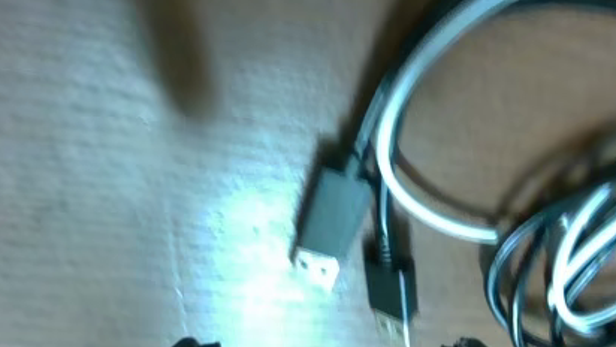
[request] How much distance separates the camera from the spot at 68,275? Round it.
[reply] ~14 cm
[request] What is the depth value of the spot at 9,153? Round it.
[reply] ~12 cm
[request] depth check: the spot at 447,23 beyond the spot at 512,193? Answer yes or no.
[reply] no
